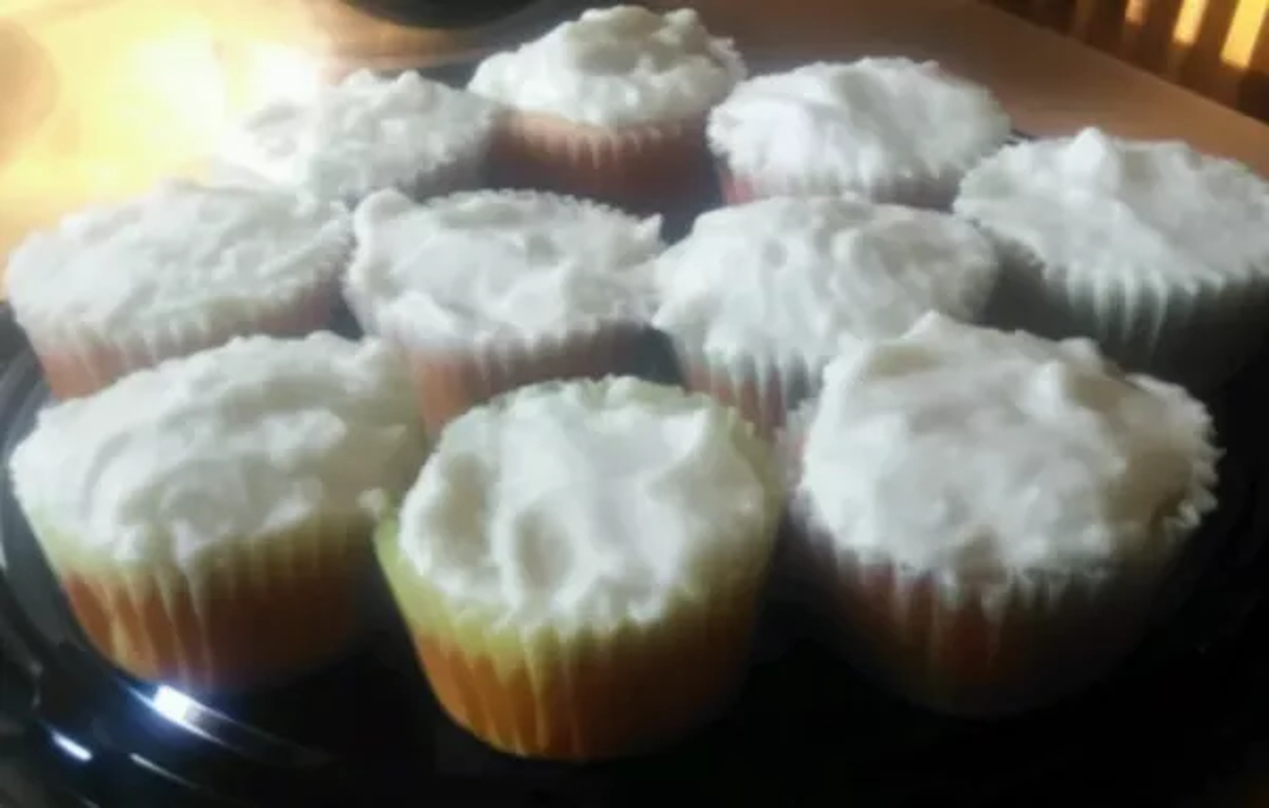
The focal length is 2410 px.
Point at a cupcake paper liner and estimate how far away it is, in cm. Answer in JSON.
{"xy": [980, 610], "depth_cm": 40.1}
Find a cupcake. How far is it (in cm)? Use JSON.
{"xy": [992, 510], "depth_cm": 40.4}
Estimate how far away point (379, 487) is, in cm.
42.3
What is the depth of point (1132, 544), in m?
0.401
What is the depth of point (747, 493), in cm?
41.0
